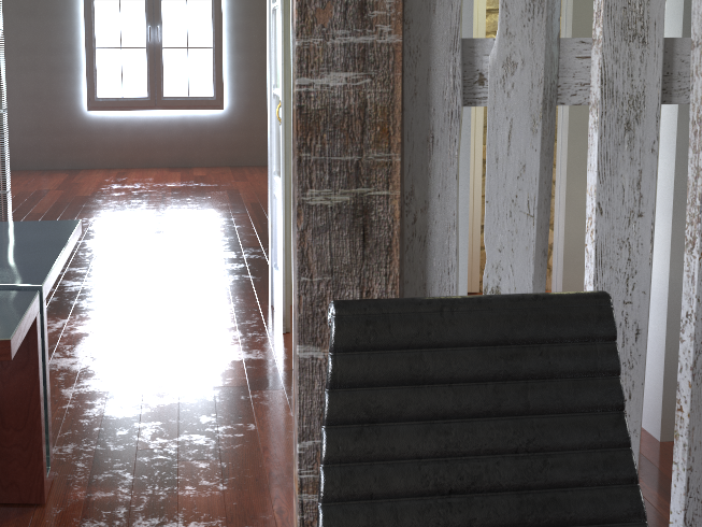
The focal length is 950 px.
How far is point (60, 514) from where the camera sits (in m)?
2.88

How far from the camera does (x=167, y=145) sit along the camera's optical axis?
36.5ft

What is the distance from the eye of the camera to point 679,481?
189 cm

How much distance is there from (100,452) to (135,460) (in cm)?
15

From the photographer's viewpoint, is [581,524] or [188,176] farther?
[188,176]

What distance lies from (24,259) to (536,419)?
2325 millimetres

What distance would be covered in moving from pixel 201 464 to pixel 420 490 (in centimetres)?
200

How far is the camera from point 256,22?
11.0m

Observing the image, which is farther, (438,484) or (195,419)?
(195,419)

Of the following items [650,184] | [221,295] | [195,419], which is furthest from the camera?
[221,295]

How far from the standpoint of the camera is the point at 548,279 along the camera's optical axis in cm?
556

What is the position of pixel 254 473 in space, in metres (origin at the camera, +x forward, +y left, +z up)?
(3.18, 0.32, -0.69)

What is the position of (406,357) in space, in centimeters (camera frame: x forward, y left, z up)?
(137, -8, -13)

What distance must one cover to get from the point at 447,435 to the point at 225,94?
10.1m

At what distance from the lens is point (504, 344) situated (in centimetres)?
139

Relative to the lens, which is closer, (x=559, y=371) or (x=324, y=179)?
(x=559, y=371)

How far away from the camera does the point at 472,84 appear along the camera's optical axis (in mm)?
1665

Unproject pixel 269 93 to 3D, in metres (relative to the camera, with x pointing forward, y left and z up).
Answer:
(4.93, 0.43, 0.89)

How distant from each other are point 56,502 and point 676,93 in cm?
219

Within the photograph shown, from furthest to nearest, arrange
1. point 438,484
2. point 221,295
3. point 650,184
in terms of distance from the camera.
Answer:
point 221,295 > point 650,184 > point 438,484

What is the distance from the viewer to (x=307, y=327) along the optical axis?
165 centimetres

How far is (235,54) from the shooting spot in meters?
11.0

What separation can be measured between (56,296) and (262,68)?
6321mm
